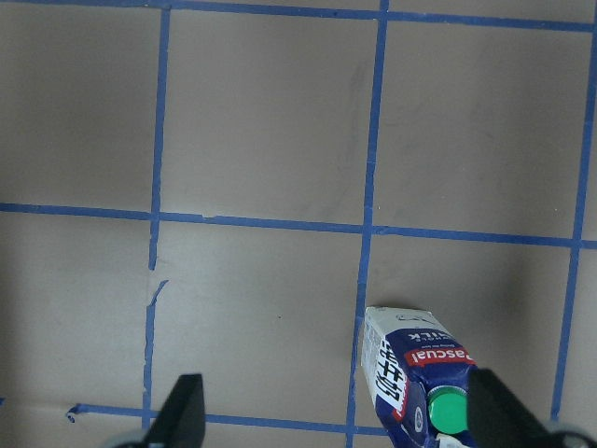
From the camera, how far is the spot at pixel 316,302?
A) 214.7 cm
B) 104.0 cm
C) 50.3 cm
C) 50.3 cm
Report the depth value at the spot at pixel 411,387.
A) 60.1 cm
B) 33.5 cm
C) 107.8 cm
D) 193.5 cm
B) 33.5 cm
is the spot at pixel 334,234 behind the spot at pixel 477,418 depth-wise
A) No
B) Yes
B) Yes
